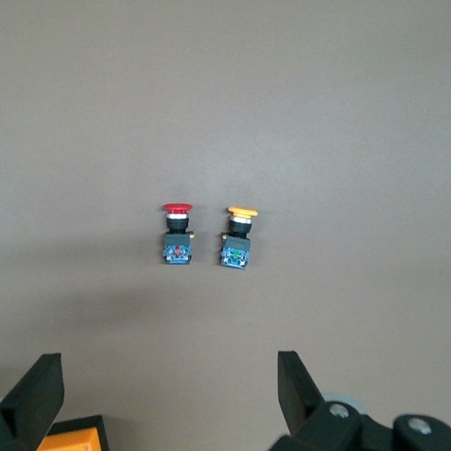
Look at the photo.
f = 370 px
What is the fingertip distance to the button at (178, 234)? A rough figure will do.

Around 12 inches

